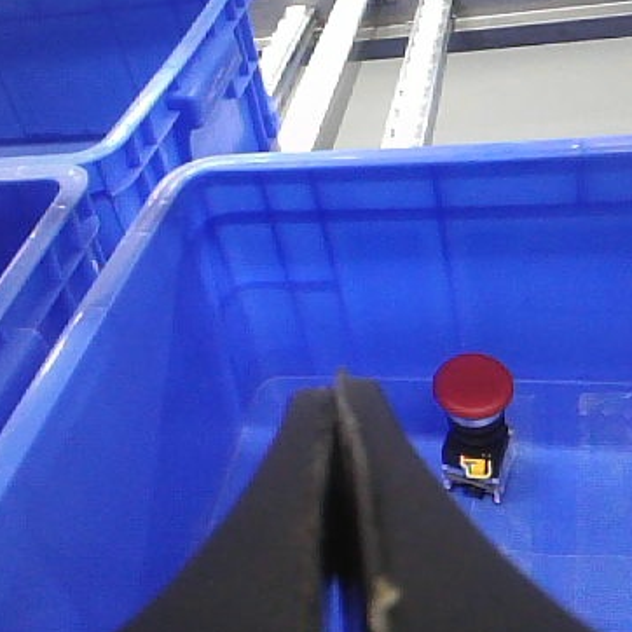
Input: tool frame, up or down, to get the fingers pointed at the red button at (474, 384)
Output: In the gripper's own frame, pointing straight at the red button at (474, 384) requires the gripper to move down.
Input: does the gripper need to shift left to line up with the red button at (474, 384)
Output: No.
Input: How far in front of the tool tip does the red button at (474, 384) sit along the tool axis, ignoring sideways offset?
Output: In the pointing direction, the distance still to close between the jaws and the red button at (474, 384) is 25.1cm.
